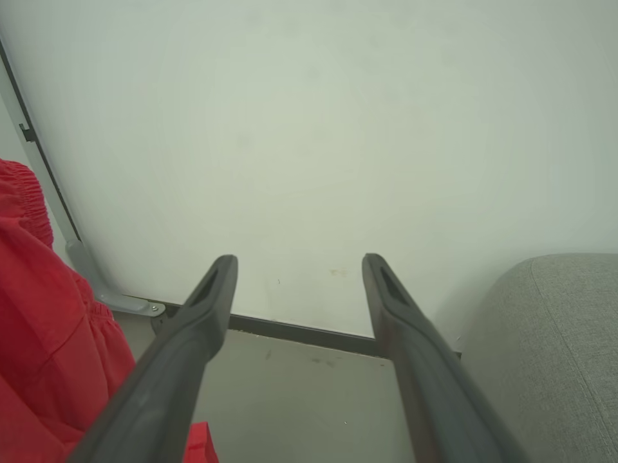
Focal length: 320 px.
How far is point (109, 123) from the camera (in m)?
0.58
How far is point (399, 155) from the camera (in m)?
0.46
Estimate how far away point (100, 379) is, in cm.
22.2
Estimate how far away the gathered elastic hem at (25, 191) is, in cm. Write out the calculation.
Real size ≈ 5.5 cm
Opposite edges: (14, 161), (44, 243)
Apparent size = √((44 − 14)² + (243 − 161)²) = 87 px
Depth = focal length × real size ÷ apparent size = 320 × 5.5 ÷ 87 = 20.2 cm
